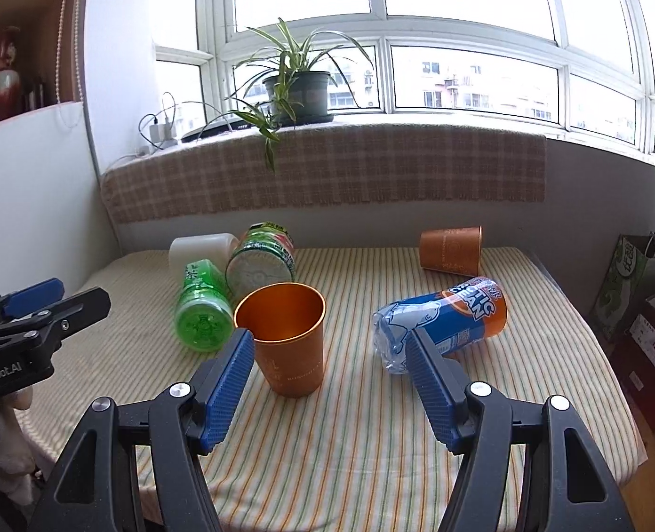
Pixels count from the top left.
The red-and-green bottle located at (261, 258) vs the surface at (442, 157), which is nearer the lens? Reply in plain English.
Going with the red-and-green bottle located at (261, 258).
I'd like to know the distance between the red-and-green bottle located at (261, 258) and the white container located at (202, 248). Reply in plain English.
That's roughly 0.113 m.
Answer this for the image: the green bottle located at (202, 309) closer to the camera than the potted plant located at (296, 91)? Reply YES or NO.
YES
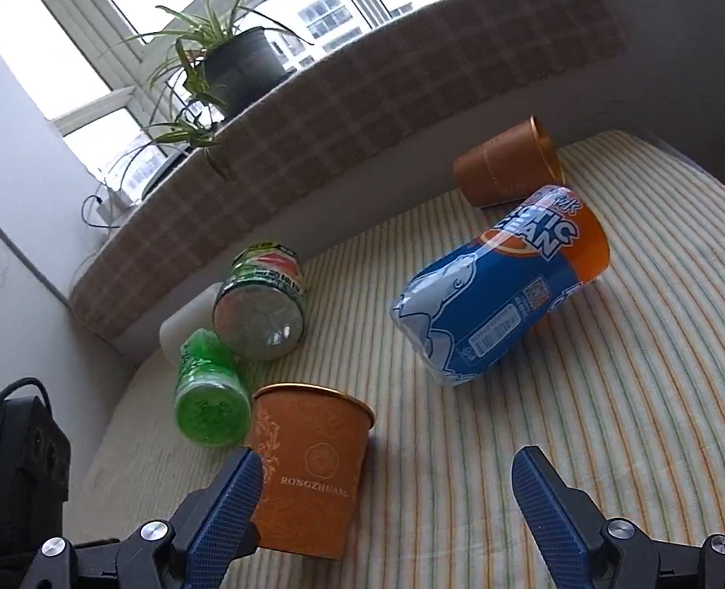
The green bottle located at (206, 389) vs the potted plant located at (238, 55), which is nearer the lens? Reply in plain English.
Going with the green bottle.
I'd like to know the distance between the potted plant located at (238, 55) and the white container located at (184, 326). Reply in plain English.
That's roughly 0.389 m.
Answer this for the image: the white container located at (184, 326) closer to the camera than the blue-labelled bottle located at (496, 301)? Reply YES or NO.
NO
